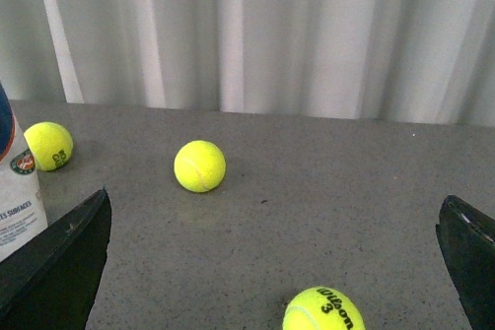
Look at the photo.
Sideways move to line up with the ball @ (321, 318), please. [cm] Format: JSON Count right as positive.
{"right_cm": 5.9}
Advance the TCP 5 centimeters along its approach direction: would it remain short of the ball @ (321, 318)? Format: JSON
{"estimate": true}
